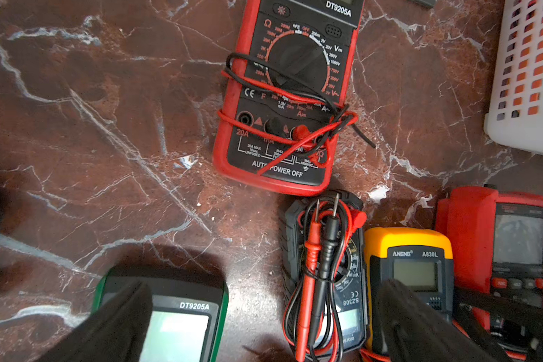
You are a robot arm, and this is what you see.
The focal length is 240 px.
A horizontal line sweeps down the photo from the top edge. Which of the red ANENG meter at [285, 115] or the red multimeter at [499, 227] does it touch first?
the red ANENG meter
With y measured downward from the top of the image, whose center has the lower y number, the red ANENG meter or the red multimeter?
the red ANENG meter
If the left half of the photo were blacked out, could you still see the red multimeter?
yes
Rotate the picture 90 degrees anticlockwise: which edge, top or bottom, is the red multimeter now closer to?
top
